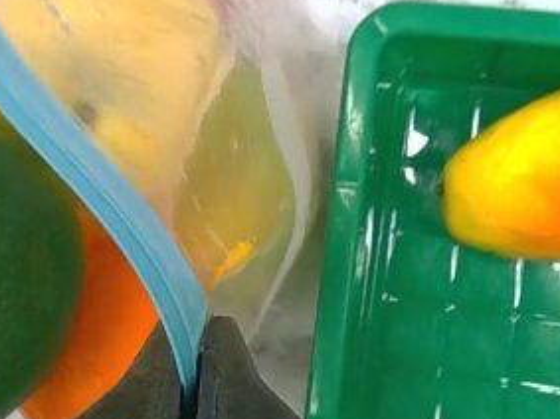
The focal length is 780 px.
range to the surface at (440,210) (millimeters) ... 316
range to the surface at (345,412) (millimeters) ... 280
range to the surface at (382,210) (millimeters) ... 318
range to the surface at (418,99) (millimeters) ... 319
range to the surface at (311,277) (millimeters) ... 326
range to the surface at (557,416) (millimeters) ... 306
